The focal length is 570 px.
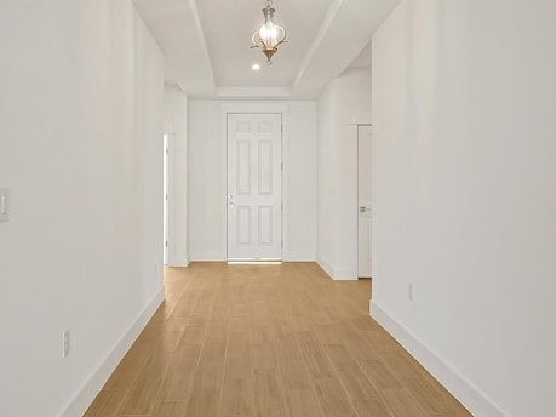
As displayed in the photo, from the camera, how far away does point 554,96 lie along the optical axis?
7.36 feet

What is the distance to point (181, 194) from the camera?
27.1 feet

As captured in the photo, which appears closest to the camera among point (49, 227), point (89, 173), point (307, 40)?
point (49, 227)

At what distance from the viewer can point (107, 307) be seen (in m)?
3.38

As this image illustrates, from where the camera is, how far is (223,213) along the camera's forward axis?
345 inches

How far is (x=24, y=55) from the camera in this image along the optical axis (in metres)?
2.06

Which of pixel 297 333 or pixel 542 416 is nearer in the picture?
pixel 542 416

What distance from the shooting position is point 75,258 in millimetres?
2753

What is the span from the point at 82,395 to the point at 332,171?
205 inches

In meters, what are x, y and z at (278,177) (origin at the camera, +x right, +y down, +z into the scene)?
(0.00, -0.48, 8.84)

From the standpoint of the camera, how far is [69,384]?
263cm

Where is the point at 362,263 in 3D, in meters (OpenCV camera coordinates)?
(1.09, 0.71, 7.48)

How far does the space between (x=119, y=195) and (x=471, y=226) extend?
2177mm

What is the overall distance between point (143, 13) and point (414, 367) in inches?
126

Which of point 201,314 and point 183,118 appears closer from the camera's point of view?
point 201,314

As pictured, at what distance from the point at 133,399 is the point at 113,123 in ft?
5.40

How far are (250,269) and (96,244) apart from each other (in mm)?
4991

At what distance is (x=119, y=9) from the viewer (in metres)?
3.61

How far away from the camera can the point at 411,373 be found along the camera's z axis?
142 inches

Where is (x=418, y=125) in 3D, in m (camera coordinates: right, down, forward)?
(0.93, -0.56, 3.85)

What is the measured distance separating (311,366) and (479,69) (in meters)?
2.06

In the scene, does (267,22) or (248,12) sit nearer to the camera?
(267,22)

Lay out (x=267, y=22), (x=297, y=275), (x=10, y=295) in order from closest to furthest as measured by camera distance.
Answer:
(x=10, y=295)
(x=267, y=22)
(x=297, y=275)
